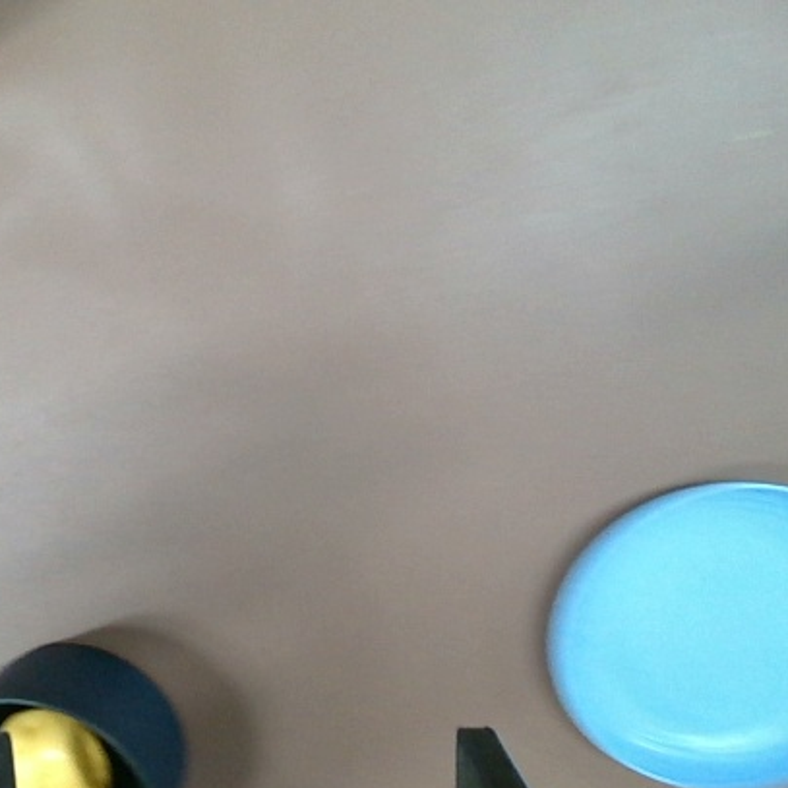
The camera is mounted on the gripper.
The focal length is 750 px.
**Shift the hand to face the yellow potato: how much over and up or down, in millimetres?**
132 mm left, then 175 mm down

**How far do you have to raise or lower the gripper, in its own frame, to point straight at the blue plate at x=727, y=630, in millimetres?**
74 mm down

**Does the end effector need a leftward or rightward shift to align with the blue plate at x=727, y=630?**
right

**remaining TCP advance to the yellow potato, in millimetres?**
308 mm

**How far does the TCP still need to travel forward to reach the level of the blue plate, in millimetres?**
283 mm

